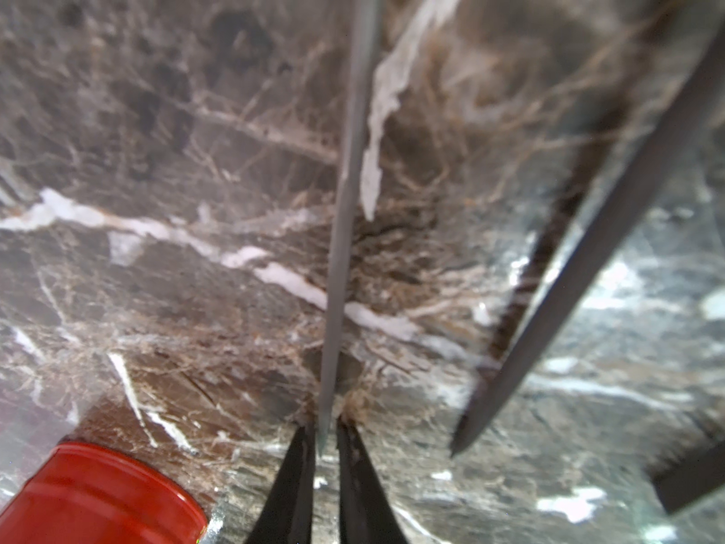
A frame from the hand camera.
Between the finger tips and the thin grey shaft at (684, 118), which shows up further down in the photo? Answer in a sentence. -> In the photo, the finger tips appear further down.
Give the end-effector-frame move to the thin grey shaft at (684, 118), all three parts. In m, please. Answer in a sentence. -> Measured from the fingertips in the gripper frame, the thin grey shaft at (684, 118) lies 0.047m to the right, 0.087m up and 0.018m back.
